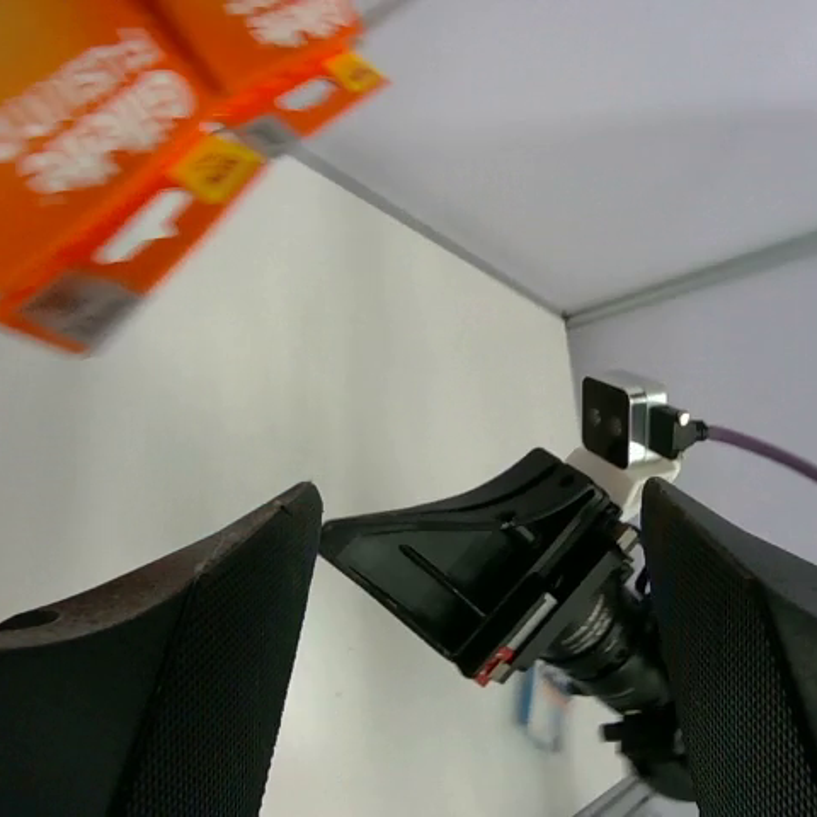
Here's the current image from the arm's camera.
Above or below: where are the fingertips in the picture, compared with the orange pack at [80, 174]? Below.
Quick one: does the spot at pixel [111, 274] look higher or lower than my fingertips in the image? Higher.
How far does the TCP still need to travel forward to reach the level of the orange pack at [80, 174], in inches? 2.6 in.
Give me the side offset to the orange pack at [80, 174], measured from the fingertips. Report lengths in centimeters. Left 9.6 cm.
